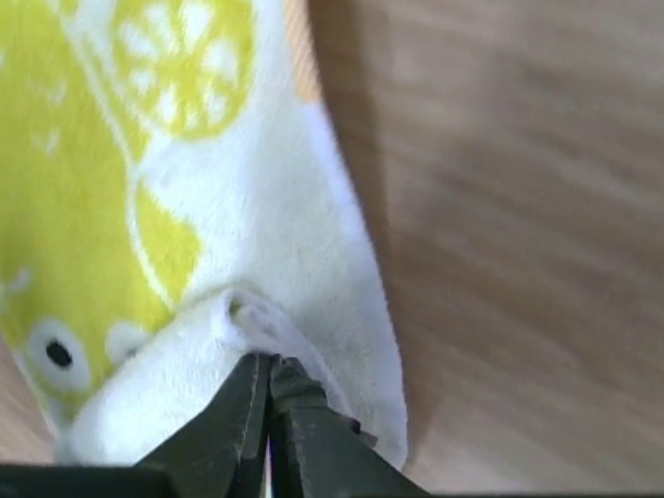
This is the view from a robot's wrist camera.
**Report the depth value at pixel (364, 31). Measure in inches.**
Looks like 5.1 inches.

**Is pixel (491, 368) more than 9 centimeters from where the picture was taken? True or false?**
True

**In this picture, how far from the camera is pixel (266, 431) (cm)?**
10.7 centimeters or so.

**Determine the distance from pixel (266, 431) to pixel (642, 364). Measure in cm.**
It's about 6.7 centimeters.

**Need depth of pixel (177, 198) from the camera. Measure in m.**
0.151 meters from the camera.

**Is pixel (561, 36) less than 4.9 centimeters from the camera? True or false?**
False

